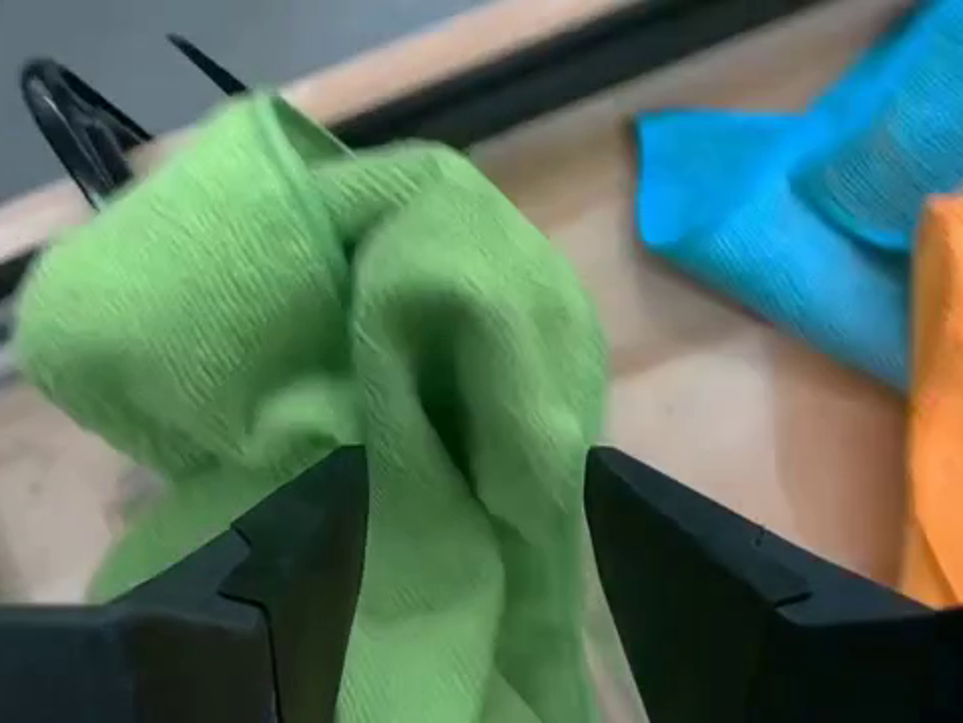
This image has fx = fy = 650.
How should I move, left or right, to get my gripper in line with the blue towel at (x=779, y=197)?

right

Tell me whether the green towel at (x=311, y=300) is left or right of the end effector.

left

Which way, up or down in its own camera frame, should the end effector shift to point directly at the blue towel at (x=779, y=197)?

up

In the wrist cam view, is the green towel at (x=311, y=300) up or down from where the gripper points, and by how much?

up by 0.8 inches

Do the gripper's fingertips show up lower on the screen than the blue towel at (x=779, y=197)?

yes

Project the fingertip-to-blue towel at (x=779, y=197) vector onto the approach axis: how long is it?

4.8 inches

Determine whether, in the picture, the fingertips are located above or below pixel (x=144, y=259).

below

